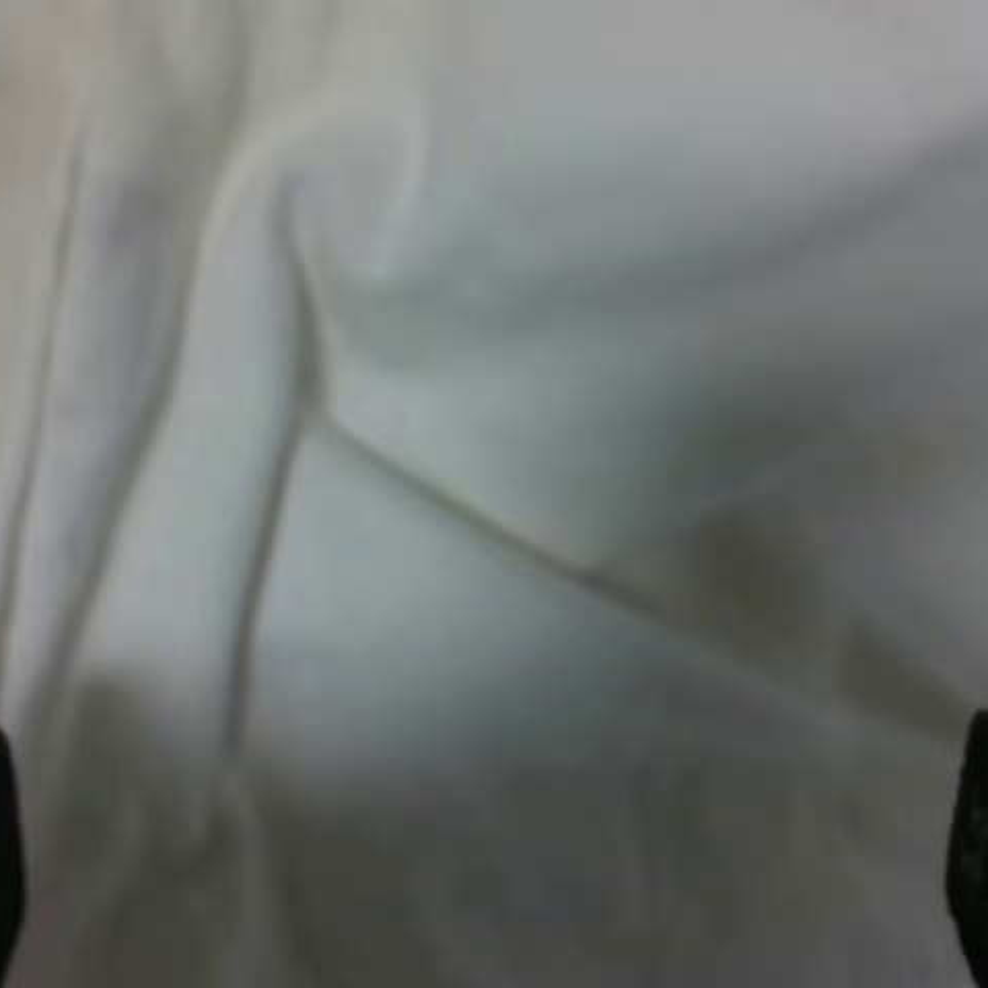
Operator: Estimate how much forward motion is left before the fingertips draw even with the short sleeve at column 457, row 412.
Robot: roughly 5.5 centimeters
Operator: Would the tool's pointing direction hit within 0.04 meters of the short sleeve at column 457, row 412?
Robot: yes
